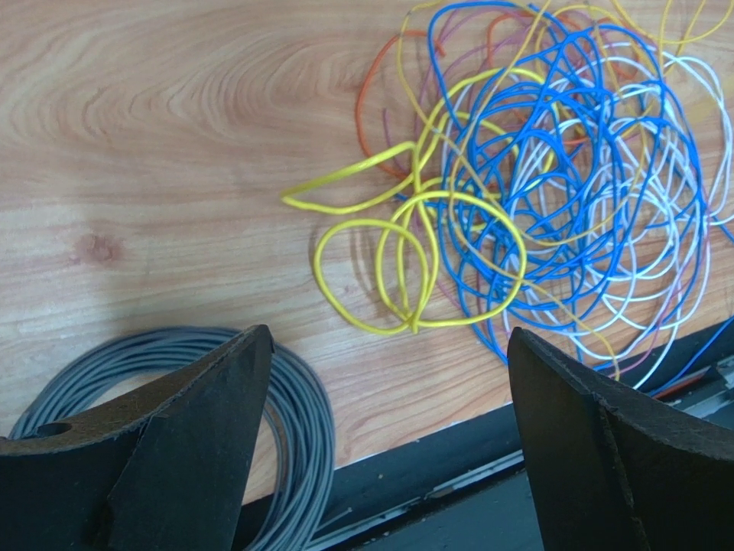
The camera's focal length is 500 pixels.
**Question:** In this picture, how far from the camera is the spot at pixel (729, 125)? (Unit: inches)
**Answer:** 13.0 in

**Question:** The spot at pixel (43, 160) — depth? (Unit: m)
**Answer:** 0.183 m

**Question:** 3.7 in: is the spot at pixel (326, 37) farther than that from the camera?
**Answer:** Yes

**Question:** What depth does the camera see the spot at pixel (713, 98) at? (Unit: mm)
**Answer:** 330 mm

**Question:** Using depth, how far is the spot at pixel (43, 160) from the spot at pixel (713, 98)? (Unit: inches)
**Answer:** 15.5 in

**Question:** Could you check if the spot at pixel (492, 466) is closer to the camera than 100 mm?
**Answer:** No

